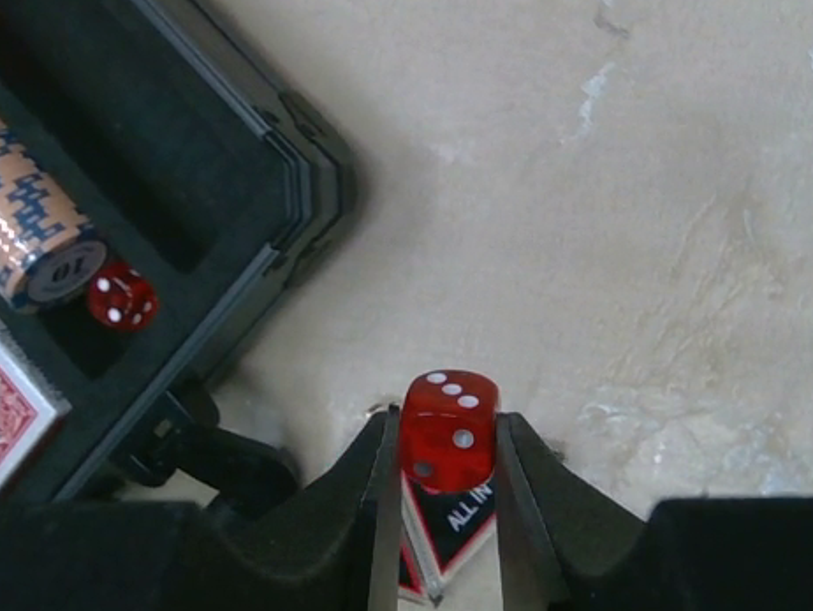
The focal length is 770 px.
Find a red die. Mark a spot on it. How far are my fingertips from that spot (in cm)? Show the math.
Where the fingertips would meet: pixel (450, 422), depth ≈ 14.6 cm
Red die: pixel (446, 444), depth ≈ 14.1 cm
Ahead = object depth - fingertip depth = 14.1 - 14.6 = -0.5 cm
Right of the fingertips ≈ -0.1 cm
Down from the fingertips ≈ 0.3 cm
Straight-line distance = √(ahead² + right² + down²) = √((-0.5)² + (-0.1)² + 0.3²) = 0.6 cm
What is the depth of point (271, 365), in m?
0.293
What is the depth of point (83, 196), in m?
0.245
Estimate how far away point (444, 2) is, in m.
0.261
